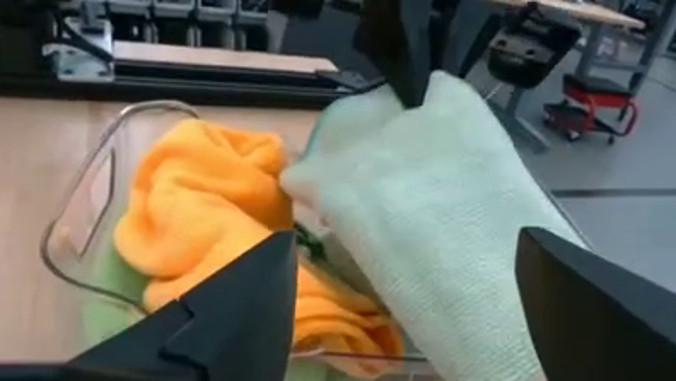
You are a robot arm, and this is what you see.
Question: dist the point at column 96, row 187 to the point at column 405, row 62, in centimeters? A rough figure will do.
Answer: 26

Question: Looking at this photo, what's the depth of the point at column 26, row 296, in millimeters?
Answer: 321

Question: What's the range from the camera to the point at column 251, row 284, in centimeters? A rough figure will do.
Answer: 8

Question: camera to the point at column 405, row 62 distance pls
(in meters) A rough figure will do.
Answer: 0.29

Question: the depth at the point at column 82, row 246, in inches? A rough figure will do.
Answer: 14

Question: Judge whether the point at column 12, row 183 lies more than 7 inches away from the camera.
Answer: Yes

